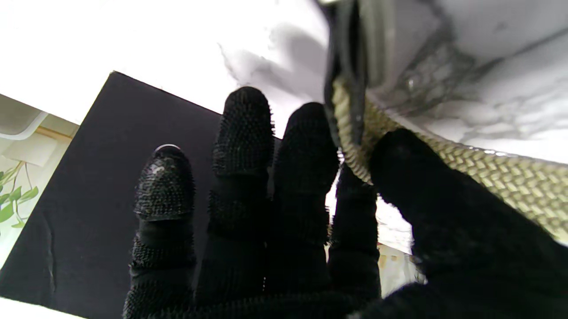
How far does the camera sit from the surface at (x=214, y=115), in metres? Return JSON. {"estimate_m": 0.174}
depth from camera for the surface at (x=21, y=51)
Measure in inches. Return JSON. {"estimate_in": 7.2}
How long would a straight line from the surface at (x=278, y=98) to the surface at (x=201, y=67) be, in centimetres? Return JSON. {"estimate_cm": 4.3}
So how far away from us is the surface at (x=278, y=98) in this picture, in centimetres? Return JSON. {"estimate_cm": 13.0}
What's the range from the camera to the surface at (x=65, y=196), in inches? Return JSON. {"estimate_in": 5.6}
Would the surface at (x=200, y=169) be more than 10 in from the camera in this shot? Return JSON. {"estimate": false}
